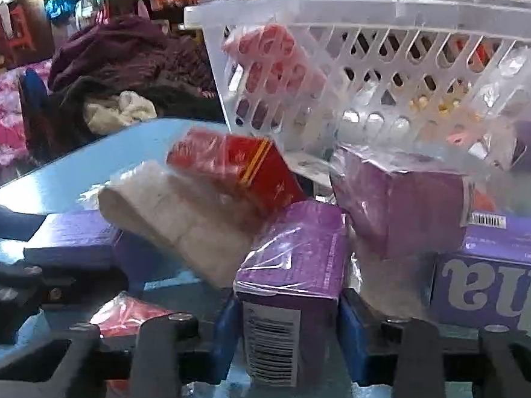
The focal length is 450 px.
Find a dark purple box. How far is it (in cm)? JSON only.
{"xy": [288, 290], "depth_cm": 12.5}
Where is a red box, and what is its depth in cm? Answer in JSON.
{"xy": [239, 169], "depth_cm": 17.8}
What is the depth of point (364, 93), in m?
0.242
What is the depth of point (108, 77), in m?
1.238
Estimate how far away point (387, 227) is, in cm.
15.8
